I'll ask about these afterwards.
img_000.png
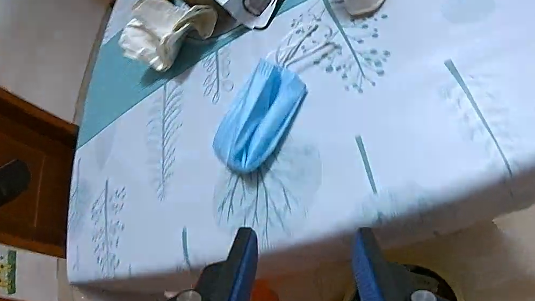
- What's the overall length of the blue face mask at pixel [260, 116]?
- Approx. 8.9 centimeters.
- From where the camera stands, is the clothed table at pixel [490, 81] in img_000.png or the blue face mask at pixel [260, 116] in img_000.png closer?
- The clothed table.
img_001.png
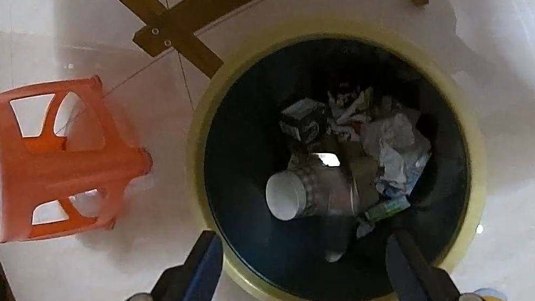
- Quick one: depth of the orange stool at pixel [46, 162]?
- Approx. 39.8 centimeters.
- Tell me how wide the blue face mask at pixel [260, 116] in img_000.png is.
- Approx. 4.8 centimeters.
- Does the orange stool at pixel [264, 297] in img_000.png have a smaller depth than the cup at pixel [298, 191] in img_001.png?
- No.
